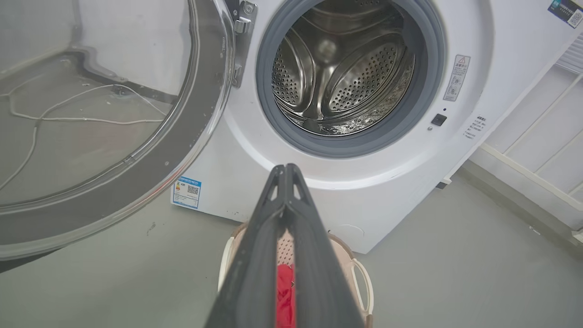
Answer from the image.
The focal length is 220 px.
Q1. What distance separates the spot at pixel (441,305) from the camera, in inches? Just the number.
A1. 26.9

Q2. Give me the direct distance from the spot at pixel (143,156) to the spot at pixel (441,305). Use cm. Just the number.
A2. 90.7

